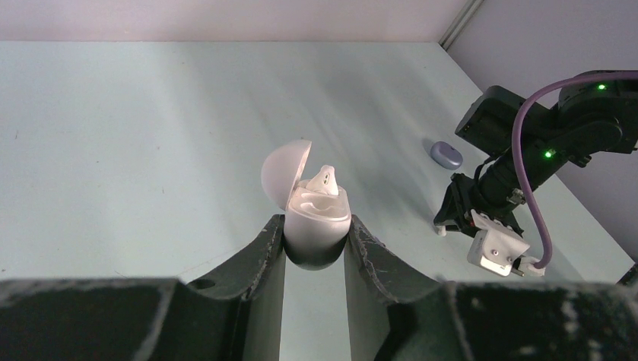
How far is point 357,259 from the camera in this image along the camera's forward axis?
9.6 cm

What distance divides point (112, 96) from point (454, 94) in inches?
28.15

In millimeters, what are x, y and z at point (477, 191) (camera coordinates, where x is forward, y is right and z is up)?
(420, 205, -14)

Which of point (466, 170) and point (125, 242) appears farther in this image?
point (466, 170)

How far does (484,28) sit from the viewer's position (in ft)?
2.866

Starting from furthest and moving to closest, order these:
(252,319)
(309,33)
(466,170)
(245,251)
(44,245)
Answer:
1. (309,33)
2. (466,170)
3. (44,245)
4. (245,251)
5. (252,319)

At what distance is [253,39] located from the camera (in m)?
0.649

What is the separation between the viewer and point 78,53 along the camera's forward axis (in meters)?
0.486

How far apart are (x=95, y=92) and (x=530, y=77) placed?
0.923 metres

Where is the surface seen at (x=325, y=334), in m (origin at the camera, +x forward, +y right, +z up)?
(0.382, 0.007, -0.180)

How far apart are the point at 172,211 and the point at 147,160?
8.2cm

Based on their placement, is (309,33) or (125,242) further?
(309,33)

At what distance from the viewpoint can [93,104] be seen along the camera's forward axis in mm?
448

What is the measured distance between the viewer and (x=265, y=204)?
45.0 centimetres

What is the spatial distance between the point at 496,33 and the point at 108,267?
982mm

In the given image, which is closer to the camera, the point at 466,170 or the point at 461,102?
the point at 466,170

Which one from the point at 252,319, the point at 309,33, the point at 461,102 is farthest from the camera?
the point at 461,102

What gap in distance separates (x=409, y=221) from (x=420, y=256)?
5.8cm

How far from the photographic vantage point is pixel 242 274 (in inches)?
3.20

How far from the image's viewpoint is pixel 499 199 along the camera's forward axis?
401mm

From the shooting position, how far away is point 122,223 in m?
0.374

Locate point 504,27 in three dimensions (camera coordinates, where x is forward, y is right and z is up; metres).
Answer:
(0.833, 0.479, 0.394)

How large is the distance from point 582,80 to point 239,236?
1.352ft
